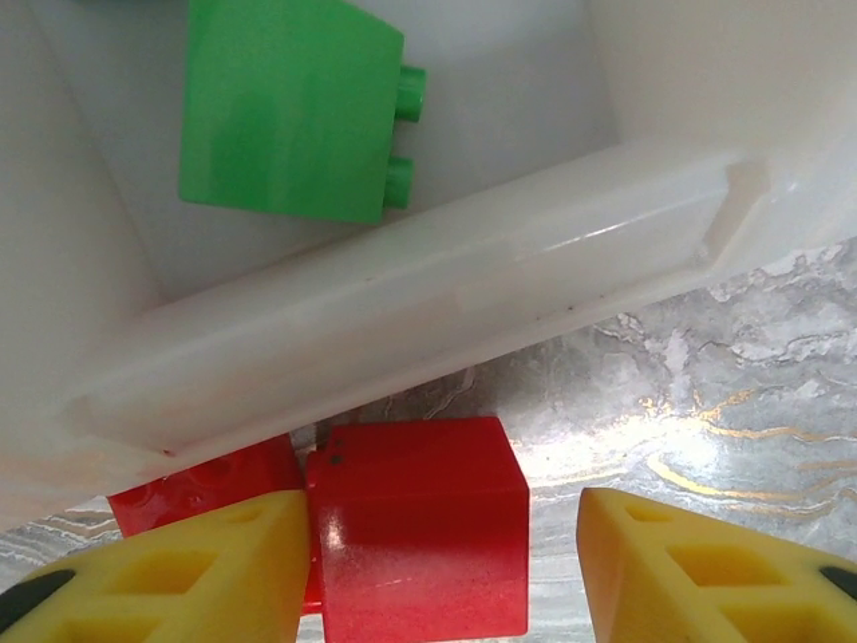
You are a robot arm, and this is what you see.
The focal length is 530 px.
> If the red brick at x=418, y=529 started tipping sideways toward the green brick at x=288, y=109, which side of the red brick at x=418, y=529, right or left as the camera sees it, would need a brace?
left
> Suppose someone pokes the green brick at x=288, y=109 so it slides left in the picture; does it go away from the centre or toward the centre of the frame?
away from the centre
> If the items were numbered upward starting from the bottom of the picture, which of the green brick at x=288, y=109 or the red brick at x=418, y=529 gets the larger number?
the green brick
